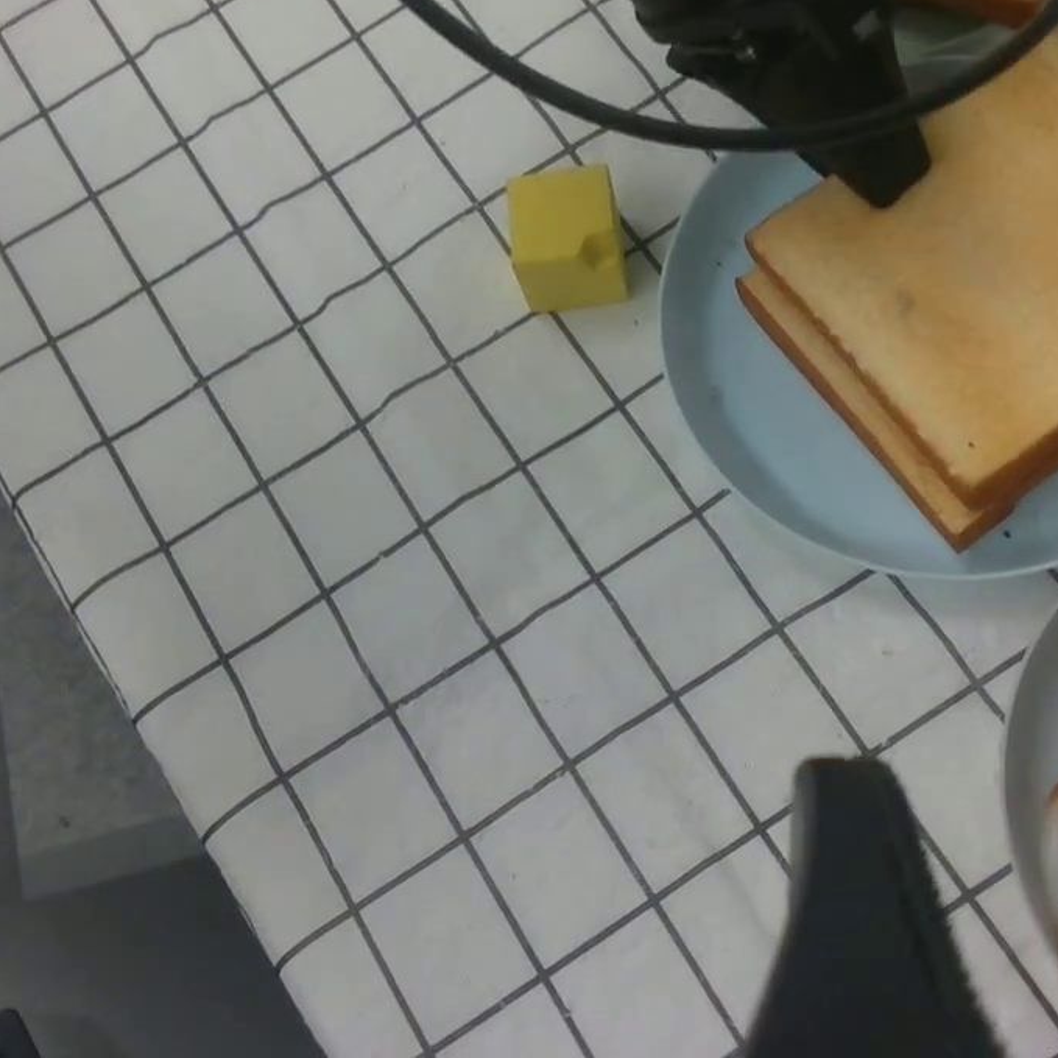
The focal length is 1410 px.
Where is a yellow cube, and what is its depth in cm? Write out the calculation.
Pixel: (569, 265)
Edge pixels: (555, 172), (576, 308)
Size in the image = sqrt((576 - 555)^2 + (308 - 172)^2) = 138 px
True size: about 4.6 cm
Distance from the camera = focal length * true size / size in the image = 1410 * 4.6 / 138 = 47.0 cm
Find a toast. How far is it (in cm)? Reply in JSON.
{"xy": [1005, 296], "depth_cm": 42.6}
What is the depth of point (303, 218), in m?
0.532
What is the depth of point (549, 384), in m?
0.493
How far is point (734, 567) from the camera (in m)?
0.460
